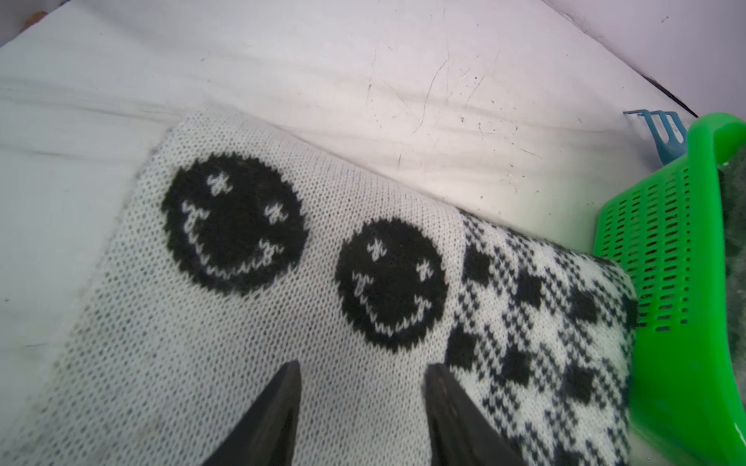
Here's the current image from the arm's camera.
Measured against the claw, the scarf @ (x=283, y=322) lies left.
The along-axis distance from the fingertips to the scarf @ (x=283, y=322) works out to 0.027 meters.
